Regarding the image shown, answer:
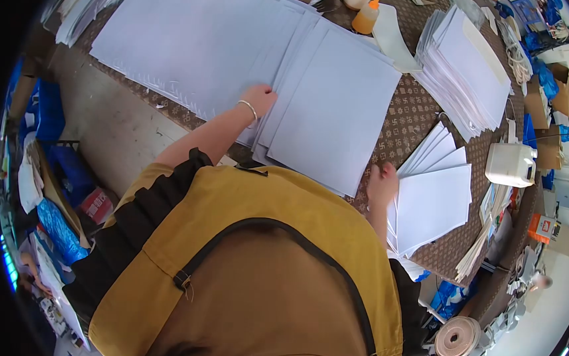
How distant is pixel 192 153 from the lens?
228 millimetres

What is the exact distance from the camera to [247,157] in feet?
1.694

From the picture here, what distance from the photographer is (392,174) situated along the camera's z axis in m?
0.487

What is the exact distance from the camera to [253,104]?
15.37 inches

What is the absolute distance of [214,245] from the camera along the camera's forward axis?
16.2cm

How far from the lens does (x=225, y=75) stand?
45.6 centimetres

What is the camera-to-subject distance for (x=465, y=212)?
0.598m

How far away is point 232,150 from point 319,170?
229 millimetres

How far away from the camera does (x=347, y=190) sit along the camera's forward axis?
1.718 ft

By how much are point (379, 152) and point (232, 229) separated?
511mm

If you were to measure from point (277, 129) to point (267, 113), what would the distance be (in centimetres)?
4.4

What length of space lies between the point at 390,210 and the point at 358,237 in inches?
16.48

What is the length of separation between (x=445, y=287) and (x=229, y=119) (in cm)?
243.9

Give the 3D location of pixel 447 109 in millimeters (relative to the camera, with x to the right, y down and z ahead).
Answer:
(605, -260, 552)

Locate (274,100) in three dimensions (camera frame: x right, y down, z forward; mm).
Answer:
(-25, -178, 447)

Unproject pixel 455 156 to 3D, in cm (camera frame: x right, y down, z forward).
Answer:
(63.0, -8.2, 56.0)

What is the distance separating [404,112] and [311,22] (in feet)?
1.321

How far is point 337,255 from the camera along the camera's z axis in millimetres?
209
